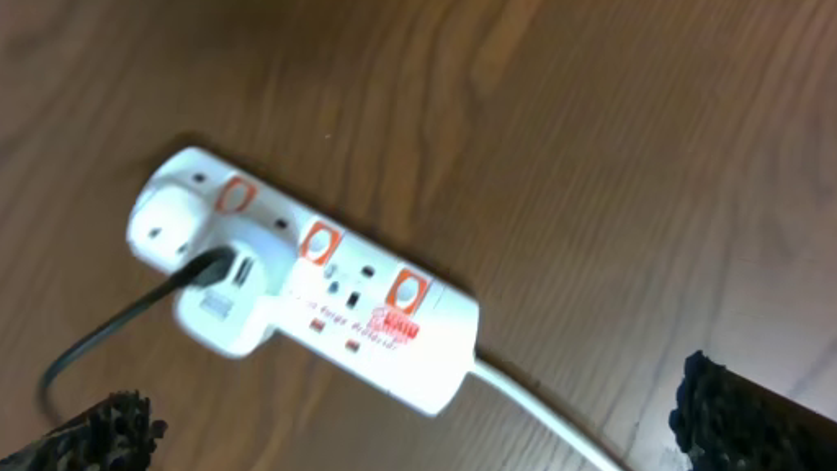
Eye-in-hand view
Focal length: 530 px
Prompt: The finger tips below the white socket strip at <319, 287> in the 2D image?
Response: Yes.

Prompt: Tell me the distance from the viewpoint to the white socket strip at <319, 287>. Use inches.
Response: 11.3 inches.

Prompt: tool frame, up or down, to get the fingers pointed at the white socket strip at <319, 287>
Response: Down.

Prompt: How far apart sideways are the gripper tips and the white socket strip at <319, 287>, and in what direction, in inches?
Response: 1.6 inches to the left.

